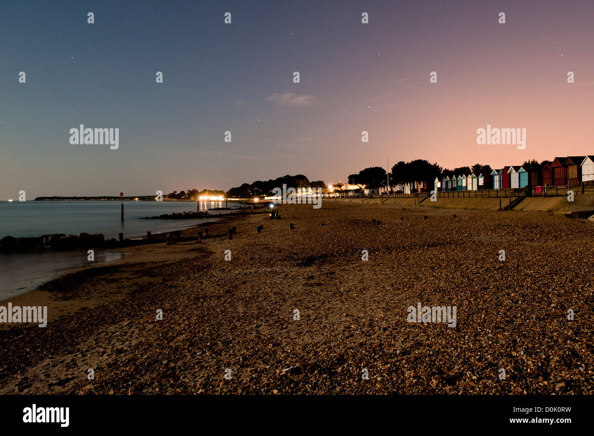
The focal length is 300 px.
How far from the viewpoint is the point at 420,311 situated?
697cm

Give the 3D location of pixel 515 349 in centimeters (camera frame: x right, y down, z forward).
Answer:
(361, 217, 496)

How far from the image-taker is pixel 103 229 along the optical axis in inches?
1783

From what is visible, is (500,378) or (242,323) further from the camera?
(242,323)

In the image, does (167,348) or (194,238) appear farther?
(194,238)

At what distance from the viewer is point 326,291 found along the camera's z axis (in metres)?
9.08

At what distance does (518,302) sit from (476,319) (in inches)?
61.7

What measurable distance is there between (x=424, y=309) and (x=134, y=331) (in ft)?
22.7

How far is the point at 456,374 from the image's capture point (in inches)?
175

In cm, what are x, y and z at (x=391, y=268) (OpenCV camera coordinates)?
(356, 188, 1127)

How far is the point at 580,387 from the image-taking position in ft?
13.1

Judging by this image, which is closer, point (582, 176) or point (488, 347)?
point (488, 347)

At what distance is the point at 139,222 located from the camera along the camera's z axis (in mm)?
58688

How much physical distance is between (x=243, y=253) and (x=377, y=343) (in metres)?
11.7

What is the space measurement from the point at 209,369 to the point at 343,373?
227cm

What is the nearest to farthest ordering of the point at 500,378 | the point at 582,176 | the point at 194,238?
the point at 500,378 → the point at 194,238 → the point at 582,176

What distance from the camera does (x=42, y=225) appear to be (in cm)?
5462

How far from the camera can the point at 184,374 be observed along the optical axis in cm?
505

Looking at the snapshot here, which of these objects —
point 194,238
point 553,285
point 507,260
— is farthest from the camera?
point 194,238

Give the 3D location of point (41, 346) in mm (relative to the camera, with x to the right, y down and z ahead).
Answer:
(-5833, 2940, 6859)

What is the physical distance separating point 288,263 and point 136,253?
12555 mm

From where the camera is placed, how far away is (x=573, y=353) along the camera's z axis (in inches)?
187
